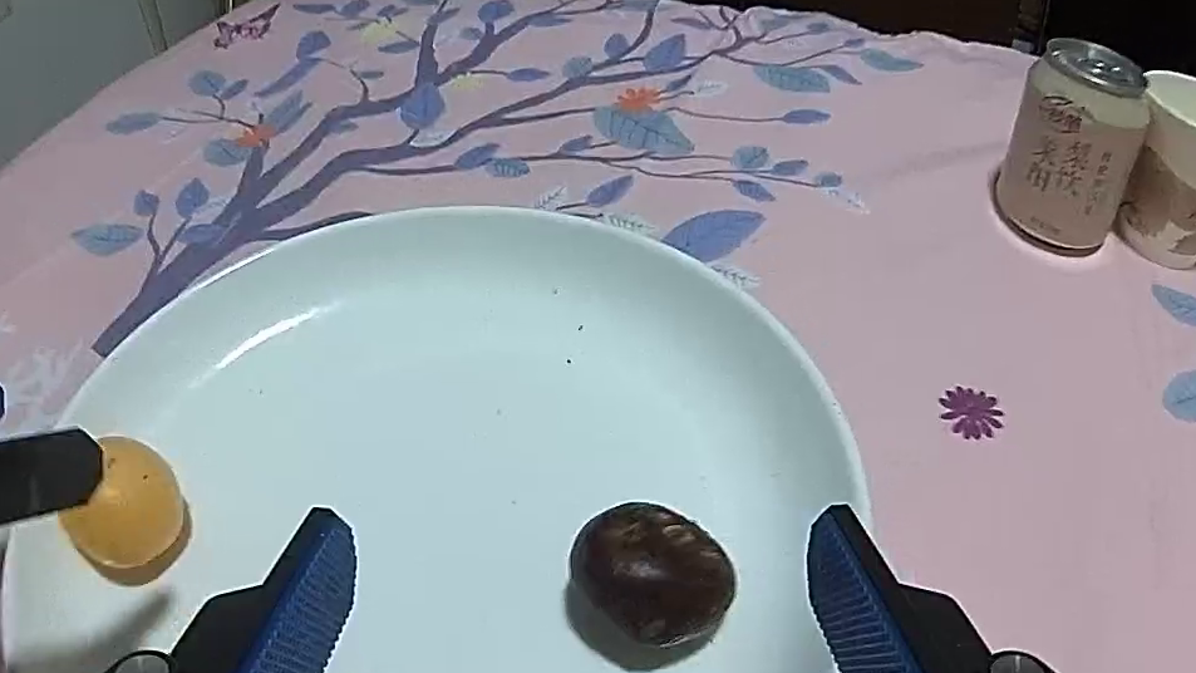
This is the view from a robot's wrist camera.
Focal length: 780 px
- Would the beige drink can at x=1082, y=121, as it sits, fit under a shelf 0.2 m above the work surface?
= Yes
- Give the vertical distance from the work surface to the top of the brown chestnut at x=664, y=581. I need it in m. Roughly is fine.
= 0.03
